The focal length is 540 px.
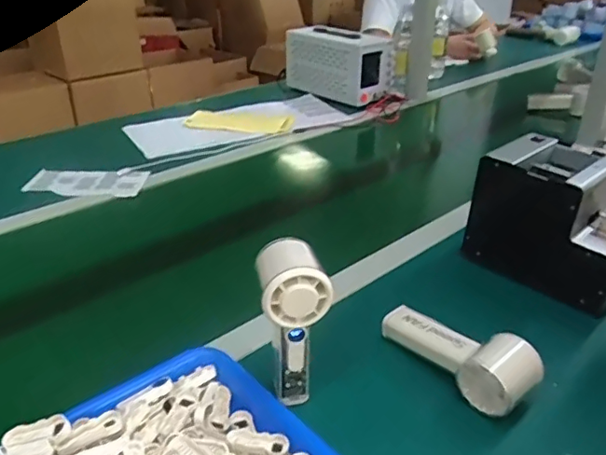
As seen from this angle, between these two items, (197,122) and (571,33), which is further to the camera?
(571,33)

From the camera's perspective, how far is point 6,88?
83.00 inches

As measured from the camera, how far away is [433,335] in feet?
1.764

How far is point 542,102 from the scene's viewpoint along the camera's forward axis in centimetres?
127.9

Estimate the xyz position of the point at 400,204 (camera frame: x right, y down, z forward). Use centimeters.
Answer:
(27.2, -6.4, 152.0)

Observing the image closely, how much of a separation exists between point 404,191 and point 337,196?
0.610 feet

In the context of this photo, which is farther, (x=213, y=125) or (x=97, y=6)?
(x=97, y=6)

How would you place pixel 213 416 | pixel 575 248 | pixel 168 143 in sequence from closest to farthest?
1. pixel 213 416
2. pixel 575 248
3. pixel 168 143

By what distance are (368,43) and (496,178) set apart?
2.302 ft

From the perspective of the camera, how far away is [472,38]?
171.9 cm

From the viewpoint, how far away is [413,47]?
132.1cm

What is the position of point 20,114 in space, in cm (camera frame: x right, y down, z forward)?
(-112.0, -45.0, 216.0)

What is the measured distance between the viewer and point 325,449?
16.96 inches

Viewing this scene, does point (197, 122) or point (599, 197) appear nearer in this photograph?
point (599, 197)

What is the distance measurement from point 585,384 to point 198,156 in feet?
2.468

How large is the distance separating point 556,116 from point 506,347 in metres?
0.963

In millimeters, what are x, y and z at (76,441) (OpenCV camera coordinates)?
(-174, 165, 419)

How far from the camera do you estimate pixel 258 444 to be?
1.449 feet

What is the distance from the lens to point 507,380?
467 mm

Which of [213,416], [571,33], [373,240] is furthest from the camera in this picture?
[571,33]

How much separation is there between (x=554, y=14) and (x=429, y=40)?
48.28 inches

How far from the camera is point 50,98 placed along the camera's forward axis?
222.9cm

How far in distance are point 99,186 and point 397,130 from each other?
2.473 feet
